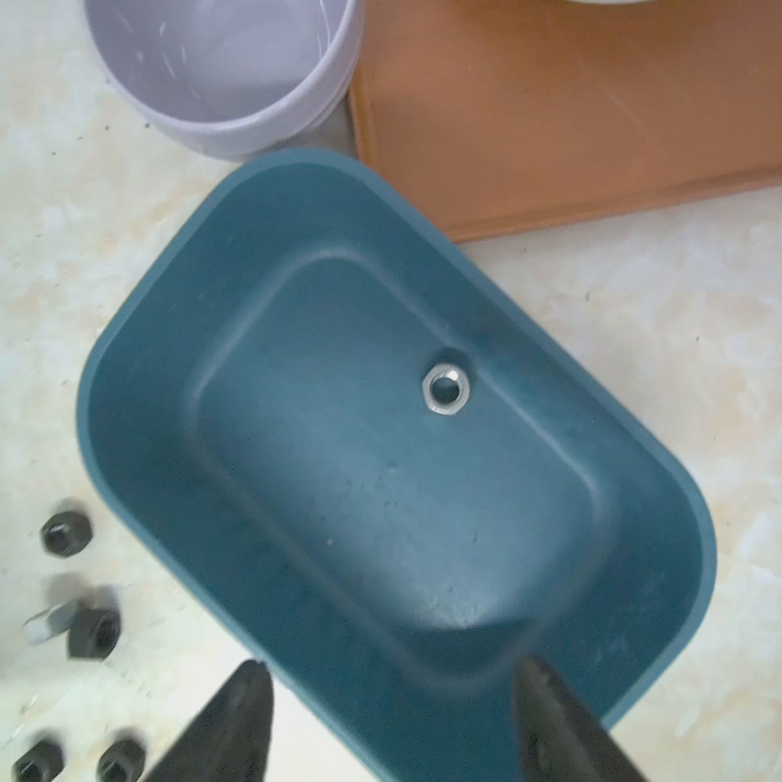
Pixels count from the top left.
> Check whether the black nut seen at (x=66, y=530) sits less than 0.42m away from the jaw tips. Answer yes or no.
Yes.
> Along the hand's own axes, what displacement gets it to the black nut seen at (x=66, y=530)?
0.182m to the left, 0.072m down and 0.125m forward.
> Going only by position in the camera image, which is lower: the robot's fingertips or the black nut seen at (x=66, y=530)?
The robot's fingertips.
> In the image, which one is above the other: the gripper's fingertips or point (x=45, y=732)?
The gripper's fingertips.
